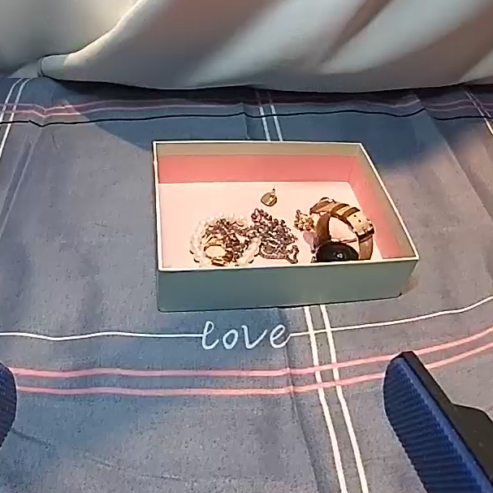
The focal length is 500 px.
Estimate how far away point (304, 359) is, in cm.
34.7
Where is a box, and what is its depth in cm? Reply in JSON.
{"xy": [202, 179], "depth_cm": 47.4}
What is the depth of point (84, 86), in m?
0.600
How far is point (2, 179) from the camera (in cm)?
48.2
